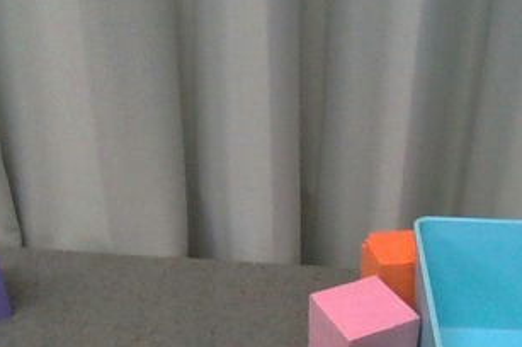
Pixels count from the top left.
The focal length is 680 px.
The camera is 14 in above the table.
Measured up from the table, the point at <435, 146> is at 4 in.
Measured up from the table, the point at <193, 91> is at 6 in.
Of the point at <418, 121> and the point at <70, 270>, the point at <70, 270> is lower.
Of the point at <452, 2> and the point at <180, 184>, the point at <452, 2> is higher.
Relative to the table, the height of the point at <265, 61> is 8 in.
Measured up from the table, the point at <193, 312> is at 0 in.
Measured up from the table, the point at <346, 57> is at 7 in.
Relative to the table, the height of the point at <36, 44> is 8 in.
